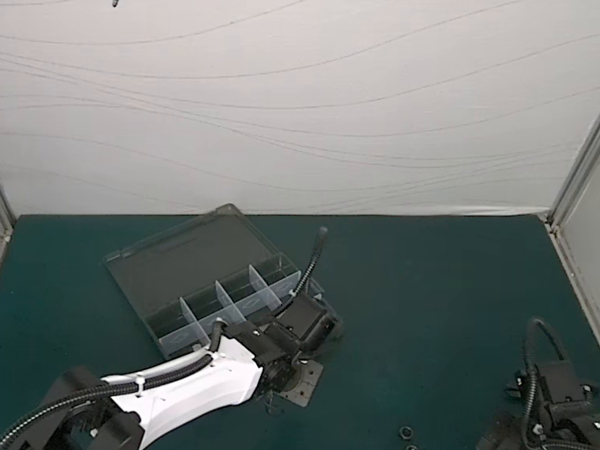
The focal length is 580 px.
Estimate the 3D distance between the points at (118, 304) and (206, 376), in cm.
58.4
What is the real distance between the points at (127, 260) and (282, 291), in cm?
32.9
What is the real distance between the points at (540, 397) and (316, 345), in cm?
26.5
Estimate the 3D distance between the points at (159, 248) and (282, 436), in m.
0.471
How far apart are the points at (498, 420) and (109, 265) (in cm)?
75.3
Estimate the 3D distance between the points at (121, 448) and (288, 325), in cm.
30.0
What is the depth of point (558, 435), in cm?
59.3
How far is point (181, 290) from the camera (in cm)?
109.7
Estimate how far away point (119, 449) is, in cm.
46.2
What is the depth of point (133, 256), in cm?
117.8
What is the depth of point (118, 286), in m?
1.114
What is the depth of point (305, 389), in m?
0.815
